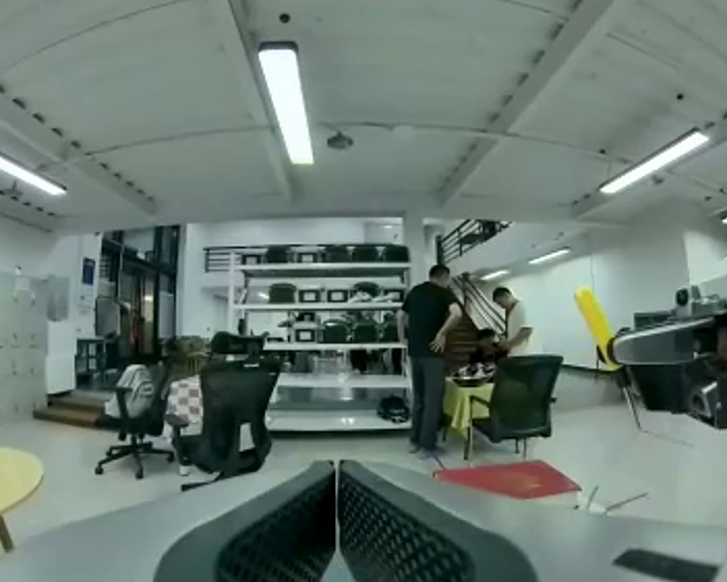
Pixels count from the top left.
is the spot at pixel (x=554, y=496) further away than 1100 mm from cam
No.
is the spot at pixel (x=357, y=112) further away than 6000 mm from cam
No.
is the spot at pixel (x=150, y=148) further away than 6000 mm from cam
No.
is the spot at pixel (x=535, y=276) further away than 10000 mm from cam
No.
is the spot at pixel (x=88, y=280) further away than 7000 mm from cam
No.
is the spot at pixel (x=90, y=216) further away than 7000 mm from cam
No.
